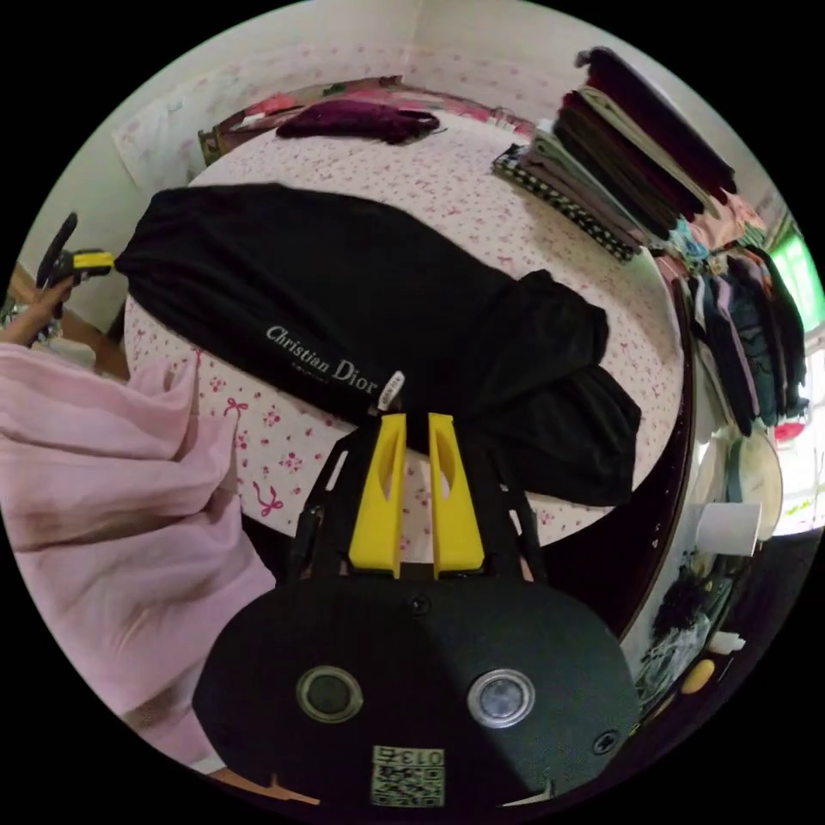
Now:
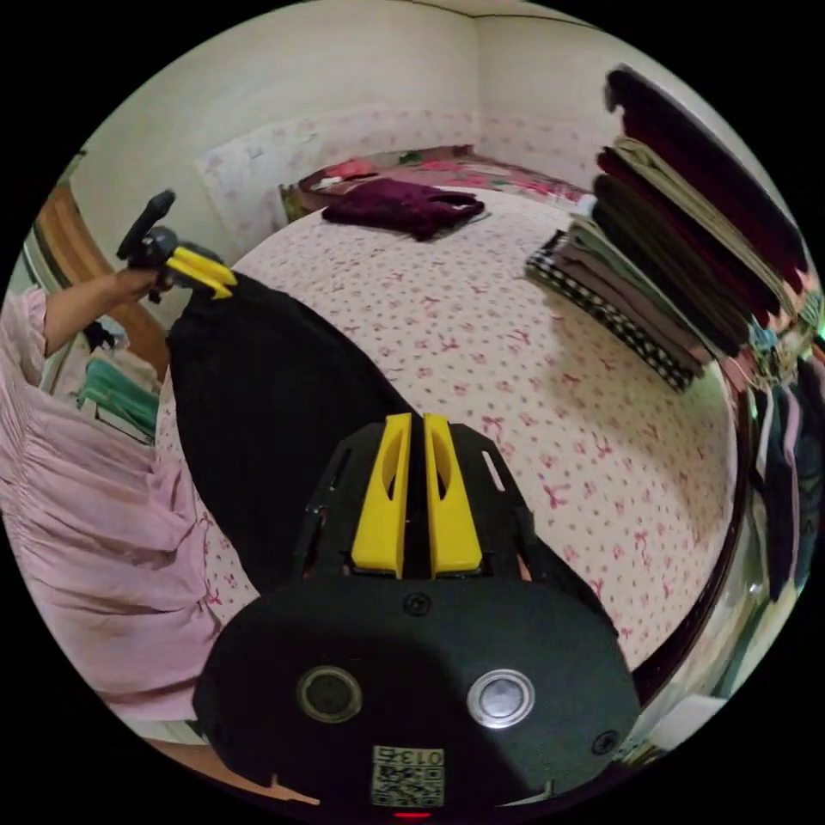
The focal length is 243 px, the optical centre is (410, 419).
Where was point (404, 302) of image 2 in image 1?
[400, 183]
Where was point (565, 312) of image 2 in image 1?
[529, 199]
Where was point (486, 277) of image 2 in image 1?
[462, 171]
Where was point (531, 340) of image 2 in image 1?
[512, 214]
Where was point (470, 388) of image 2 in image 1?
[480, 238]
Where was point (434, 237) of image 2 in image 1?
[404, 142]
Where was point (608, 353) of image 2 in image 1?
[567, 229]
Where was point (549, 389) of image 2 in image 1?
[535, 244]
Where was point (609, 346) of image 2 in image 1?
[567, 225]
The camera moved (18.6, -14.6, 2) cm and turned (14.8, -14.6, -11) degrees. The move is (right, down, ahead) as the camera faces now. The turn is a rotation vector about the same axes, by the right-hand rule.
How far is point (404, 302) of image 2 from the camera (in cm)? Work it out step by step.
Same point in image 1: (400, 183)
Lens distortion: too large to triangulate
Depth by eye ≈ 45.0 cm
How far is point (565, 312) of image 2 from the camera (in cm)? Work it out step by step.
Same point in image 1: (529, 199)
Lens distortion: too large to triangulate
Depth by eye ≈ 42.5 cm
